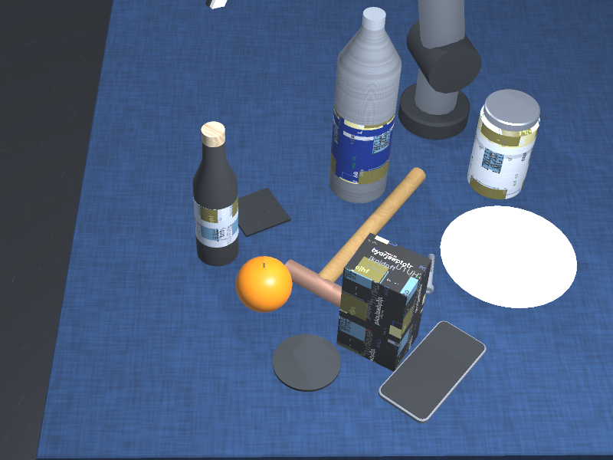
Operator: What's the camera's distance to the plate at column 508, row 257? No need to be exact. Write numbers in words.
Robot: one hundred forty-nine centimetres
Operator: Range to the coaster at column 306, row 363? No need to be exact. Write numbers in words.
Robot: one hundred thirty-five centimetres
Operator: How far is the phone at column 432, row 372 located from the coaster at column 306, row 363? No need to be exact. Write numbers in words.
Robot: sixteen centimetres
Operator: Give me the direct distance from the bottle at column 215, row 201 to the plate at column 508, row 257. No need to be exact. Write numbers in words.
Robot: forty-three centimetres
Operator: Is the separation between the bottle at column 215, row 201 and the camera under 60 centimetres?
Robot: no
